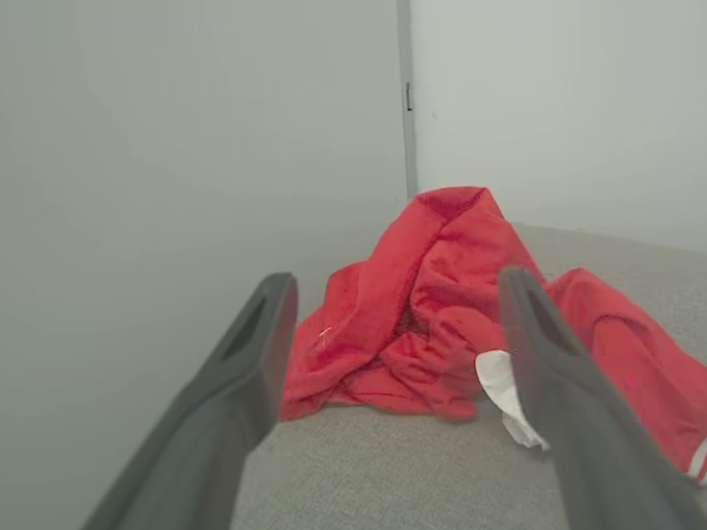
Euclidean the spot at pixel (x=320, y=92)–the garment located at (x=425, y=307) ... 407 millimeters
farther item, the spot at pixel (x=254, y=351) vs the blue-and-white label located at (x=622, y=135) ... no blue-and-white label visible
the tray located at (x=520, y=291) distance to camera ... not in this picture
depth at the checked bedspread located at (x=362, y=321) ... not visible
